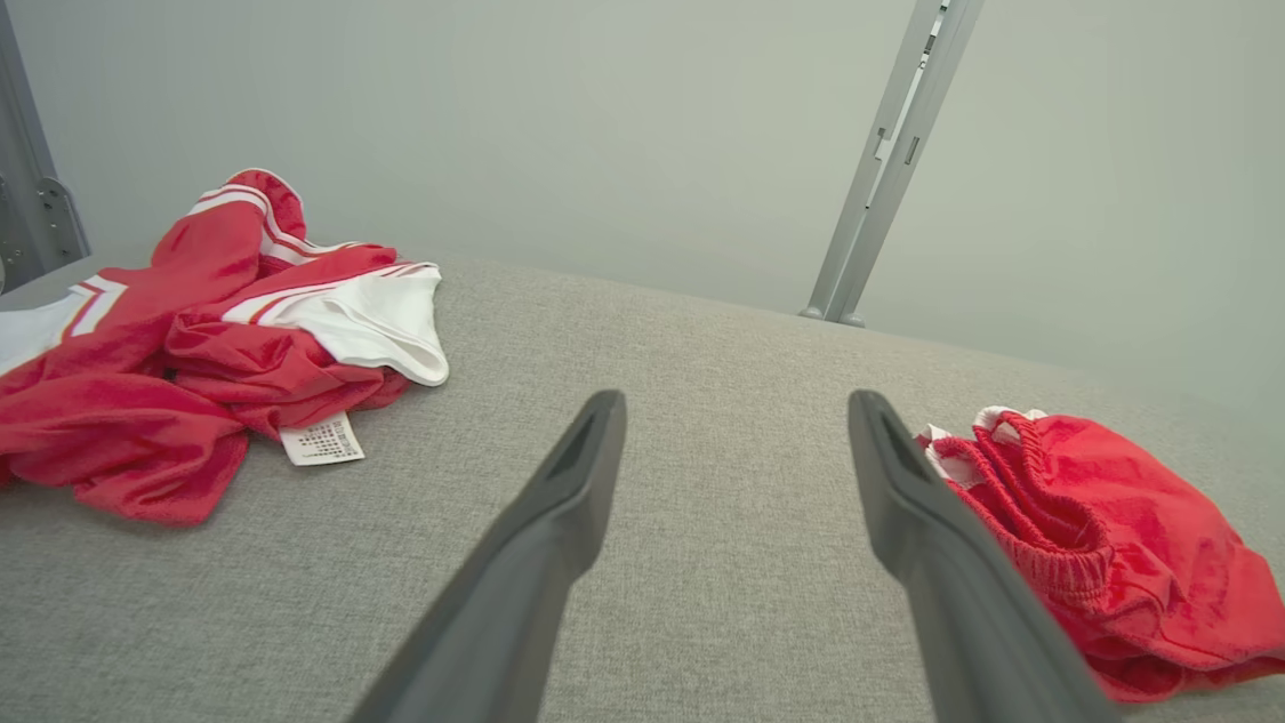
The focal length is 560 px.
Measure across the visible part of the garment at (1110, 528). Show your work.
Physical span: about 15.0 cm
Opposite edges: (1023, 414), (1229, 684)
Span in pixels = sqrt((1229 - 1023)^2 + (684 - 414)^2) = 340 px
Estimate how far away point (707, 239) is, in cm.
75.5
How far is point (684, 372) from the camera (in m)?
0.350
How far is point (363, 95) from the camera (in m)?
0.618
